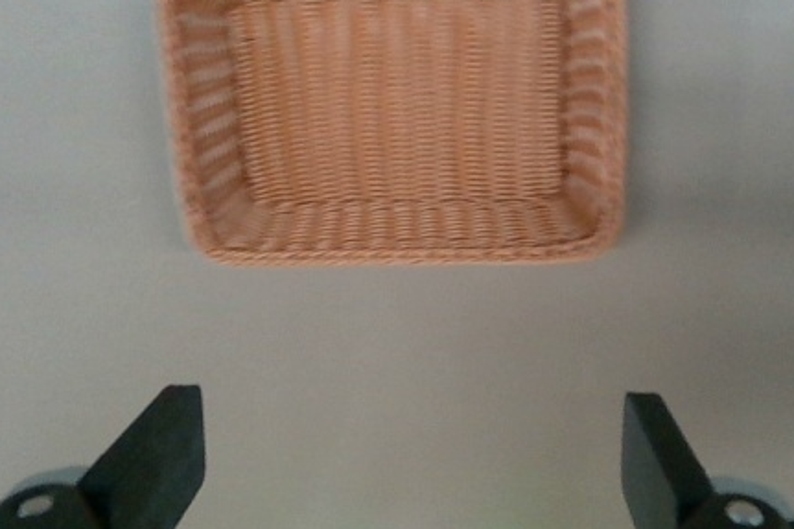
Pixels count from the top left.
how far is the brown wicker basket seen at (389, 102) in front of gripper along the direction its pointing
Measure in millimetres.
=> About 438 mm, forward only.
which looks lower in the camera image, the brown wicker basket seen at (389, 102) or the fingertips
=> The fingertips are lower in the camera image.
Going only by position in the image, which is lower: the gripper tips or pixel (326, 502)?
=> In the image, pixel (326, 502) appears lower than the gripper tips.
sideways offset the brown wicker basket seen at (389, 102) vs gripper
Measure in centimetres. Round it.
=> It's 5 cm to the left.
